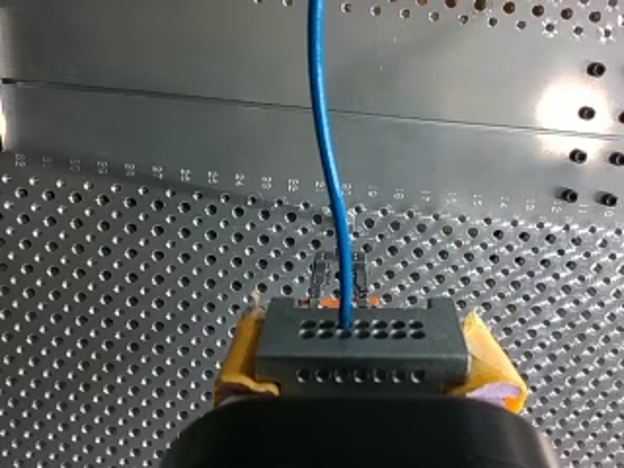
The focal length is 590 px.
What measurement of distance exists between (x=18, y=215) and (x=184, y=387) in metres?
0.184

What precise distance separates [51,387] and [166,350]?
10.2 cm

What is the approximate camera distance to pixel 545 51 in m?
0.404

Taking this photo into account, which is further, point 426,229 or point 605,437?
point 605,437

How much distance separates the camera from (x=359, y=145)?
0.429 meters

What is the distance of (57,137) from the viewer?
441 mm

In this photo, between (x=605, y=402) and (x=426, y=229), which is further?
(x=605, y=402)

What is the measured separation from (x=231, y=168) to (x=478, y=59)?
0.635 feet

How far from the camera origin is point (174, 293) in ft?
1.544

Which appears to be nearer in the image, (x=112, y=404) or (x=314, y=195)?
(x=314, y=195)

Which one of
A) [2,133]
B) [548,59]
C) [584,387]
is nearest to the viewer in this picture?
[548,59]

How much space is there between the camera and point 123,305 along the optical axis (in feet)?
1.559

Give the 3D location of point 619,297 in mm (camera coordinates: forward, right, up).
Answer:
(452, 244, -50)

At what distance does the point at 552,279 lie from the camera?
450mm

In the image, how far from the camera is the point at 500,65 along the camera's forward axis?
40.8 centimetres

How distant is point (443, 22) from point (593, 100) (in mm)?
122

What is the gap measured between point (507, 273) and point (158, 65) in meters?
0.301

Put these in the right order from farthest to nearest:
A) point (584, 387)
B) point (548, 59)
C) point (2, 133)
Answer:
point (584, 387), point (2, 133), point (548, 59)

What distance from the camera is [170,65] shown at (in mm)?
422

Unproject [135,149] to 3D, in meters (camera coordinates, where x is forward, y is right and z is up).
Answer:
(0.440, -0.128, 0.061)

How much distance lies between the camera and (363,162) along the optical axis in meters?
0.433

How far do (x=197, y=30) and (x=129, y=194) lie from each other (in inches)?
5.07

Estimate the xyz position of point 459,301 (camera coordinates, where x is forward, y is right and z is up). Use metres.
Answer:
(0.464, 0.118, -0.054)
